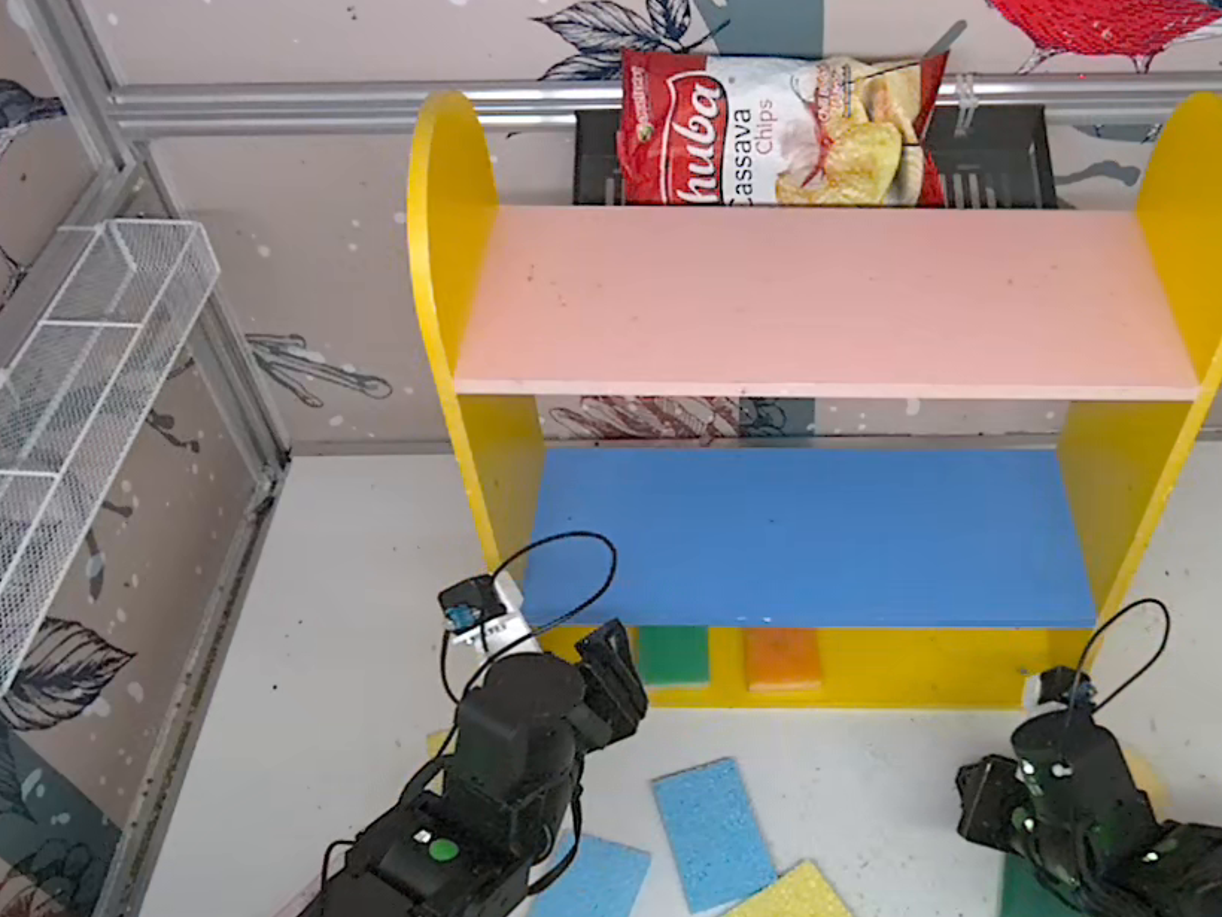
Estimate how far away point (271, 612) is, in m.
1.11
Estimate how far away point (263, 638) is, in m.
1.08
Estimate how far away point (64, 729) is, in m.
0.91
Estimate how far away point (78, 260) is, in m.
0.88
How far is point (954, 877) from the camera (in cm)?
91.2
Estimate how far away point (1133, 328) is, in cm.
75.0
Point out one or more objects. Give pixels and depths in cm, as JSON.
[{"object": "red cassava chips bag", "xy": [699, 130], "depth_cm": 88.3}]
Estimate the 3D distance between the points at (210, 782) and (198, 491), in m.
0.32
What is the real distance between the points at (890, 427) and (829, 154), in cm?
43.7
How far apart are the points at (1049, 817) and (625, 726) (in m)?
0.29
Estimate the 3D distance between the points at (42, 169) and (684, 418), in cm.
65.2
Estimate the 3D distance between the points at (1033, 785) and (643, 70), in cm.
63.1
